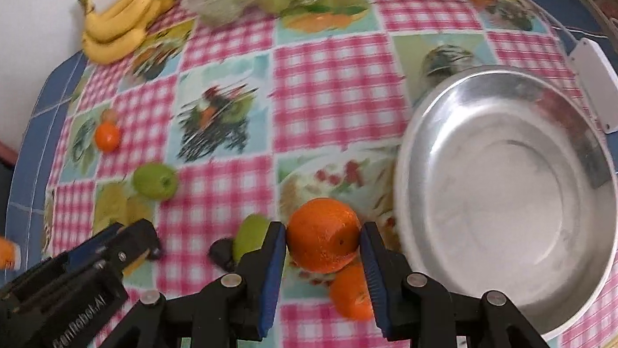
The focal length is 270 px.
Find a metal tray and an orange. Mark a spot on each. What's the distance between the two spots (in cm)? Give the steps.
Metal tray: pixel (506, 198), depth ≈ 18.6 cm
Orange: pixel (325, 228), depth ≈ 11.4 cm
Offset in the image plane ≈ 15.4 cm
Depth offset = 18.6 - 11.4 = 7.2 cm
Straight-line distance = √(offset in the image plane² + depth offset²) = √(15.4² + 7.2²) = 17.0 cm
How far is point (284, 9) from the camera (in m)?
0.29
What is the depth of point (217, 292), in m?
0.07
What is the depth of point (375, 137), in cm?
22.2
